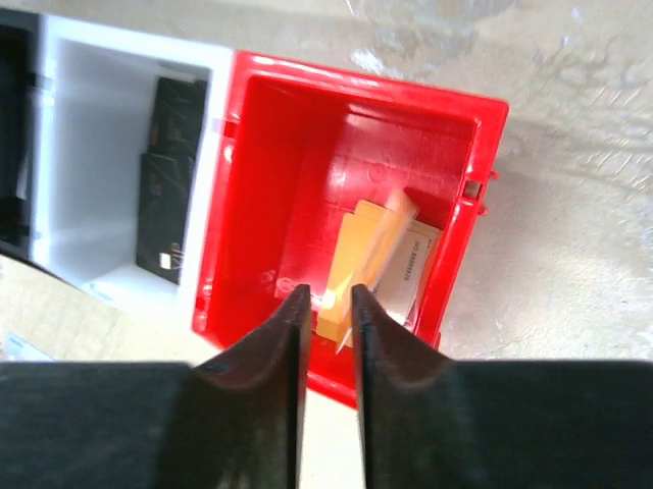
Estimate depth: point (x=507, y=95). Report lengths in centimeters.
about 21.6 cm
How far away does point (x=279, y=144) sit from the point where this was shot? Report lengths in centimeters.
about 21.8 cm
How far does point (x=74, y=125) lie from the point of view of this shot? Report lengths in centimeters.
about 23.7 cm
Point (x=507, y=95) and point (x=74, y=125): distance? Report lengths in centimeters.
about 25.0 cm
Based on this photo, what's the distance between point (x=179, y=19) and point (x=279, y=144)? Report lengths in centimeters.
about 14.1 cm
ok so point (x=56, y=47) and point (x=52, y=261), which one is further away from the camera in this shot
point (x=52, y=261)
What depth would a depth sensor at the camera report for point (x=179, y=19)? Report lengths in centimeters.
about 27.6 cm
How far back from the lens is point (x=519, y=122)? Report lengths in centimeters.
about 21.7 cm
